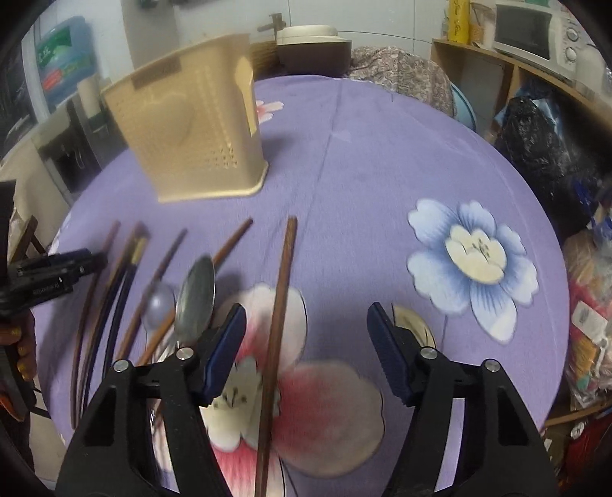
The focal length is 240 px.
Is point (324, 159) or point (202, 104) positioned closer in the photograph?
point (202, 104)

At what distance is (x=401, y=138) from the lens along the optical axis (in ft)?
0.923

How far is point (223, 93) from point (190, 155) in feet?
0.238

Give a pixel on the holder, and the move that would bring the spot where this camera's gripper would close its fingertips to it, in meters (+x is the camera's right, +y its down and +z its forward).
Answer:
[191, 133], offset (-0.101, -0.134, 0.040)

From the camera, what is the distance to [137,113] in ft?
0.473

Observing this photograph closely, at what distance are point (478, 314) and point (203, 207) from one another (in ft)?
0.862

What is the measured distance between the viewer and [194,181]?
215 millimetres

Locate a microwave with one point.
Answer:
(524,27)

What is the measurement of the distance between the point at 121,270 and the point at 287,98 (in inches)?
17.03

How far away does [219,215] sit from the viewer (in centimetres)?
21.2

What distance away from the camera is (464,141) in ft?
0.907

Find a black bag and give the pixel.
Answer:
(536, 133)

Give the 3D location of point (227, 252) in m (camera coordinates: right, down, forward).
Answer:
(-0.064, 0.005, 0.183)

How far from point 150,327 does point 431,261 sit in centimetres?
22.2

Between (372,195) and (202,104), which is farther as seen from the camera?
(372,195)

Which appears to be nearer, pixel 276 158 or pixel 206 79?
pixel 206 79

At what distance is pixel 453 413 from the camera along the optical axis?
0.094 m

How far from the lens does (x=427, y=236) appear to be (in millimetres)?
178

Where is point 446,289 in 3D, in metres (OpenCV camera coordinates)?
(0.102, 0.031, 0.147)

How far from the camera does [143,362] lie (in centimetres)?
11.5
